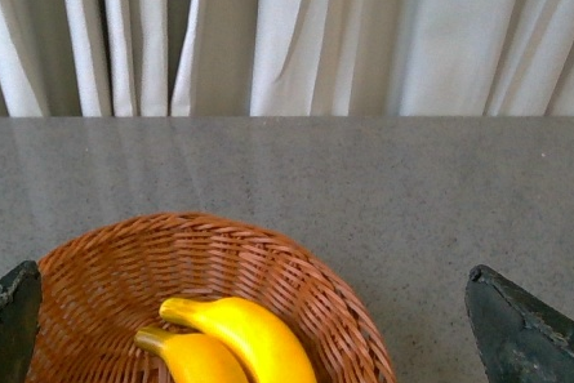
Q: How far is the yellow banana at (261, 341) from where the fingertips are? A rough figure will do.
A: 9 in
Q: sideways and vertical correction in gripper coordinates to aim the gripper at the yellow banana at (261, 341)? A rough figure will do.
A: right by 1 in and down by 7 in
